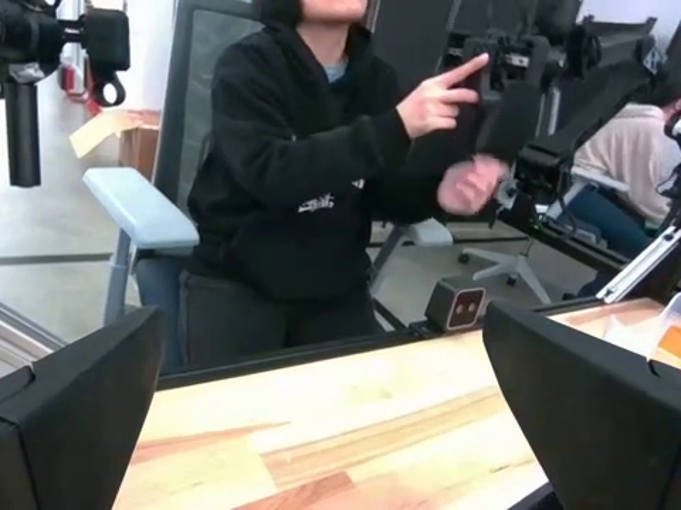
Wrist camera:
Input: How far is the surface at (x=308, y=160) from where the picture was taken?
Output: about 57.1 cm
Input: How far is the person at (x=295, y=170) from where the picture was taken?
Output: about 57.5 cm
Input: How far is the surface at (x=422, y=279) from where the picture was taken?
Output: about 275.3 cm
Input: How far is the surface at (x=176, y=384) from where the picture was taken?
Output: about 34.5 cm
Input: How far is the surface at (x=329, y=360) from where the picture was taken?
Output: about 42.3 cm
Input: How far is the surface at (x=205, y=421) from where the picture was taken?
Output: about 32.8 cm
